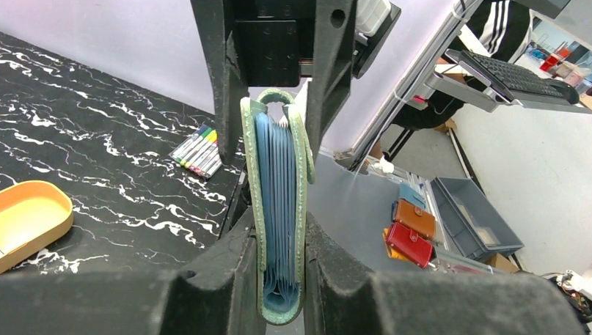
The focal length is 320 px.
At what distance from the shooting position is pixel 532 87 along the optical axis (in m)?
0.678

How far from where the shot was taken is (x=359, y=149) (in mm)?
905

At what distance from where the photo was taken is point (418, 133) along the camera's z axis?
127.93 inches

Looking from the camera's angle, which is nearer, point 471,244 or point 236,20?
point 236,20

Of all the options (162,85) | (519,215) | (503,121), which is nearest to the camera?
(162,85)

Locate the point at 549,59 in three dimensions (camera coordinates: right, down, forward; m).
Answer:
(2.286, -0.978, 2.912)

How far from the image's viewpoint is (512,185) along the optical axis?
2.603m

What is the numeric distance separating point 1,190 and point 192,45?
1.626 ft

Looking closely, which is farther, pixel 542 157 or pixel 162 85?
pixel 542 157

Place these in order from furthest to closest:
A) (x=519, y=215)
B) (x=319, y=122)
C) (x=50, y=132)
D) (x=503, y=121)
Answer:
(x=503, y=121) > (x=519, y=215) > (x=50, y=132) > (x=319, y=122)

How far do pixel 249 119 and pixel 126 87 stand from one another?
2.720 ft

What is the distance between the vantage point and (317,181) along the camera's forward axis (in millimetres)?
836

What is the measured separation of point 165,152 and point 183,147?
0.041 meters

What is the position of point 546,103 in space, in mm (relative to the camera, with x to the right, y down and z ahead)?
(508, -130, 655)

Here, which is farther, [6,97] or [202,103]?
[202,103]

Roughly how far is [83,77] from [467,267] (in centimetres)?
106.4

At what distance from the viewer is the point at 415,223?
801 millimetres

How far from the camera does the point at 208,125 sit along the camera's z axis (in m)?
0.819

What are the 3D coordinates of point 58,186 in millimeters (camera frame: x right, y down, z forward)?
(-421, 34, 543)

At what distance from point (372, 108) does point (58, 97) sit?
749mm

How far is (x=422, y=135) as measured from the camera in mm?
3255

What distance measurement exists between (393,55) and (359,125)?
0.205 m

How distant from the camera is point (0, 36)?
2.444 ft
